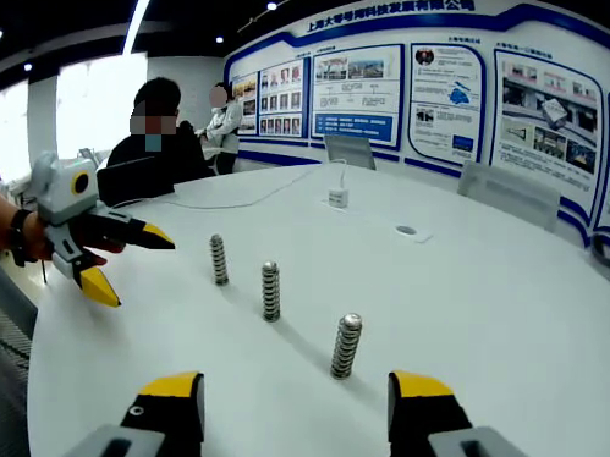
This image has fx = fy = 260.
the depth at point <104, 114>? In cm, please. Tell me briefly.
The estimated depth of point <104, 114> from the camera is 305.9 cm.
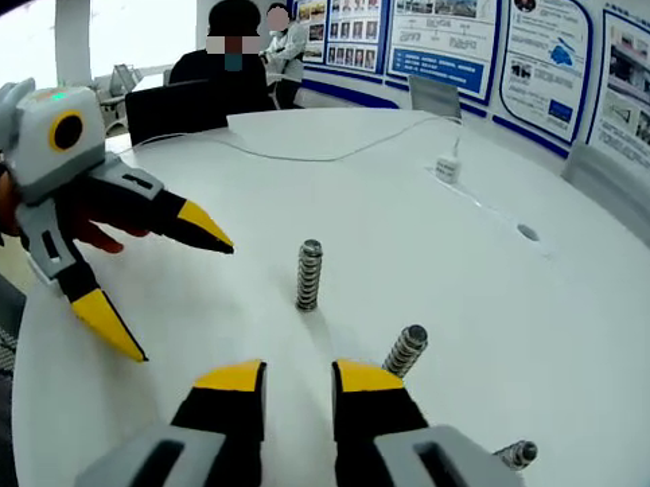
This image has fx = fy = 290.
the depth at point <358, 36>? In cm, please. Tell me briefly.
The estimated depth of point <358, 36> from the camera is 260.3 cm.
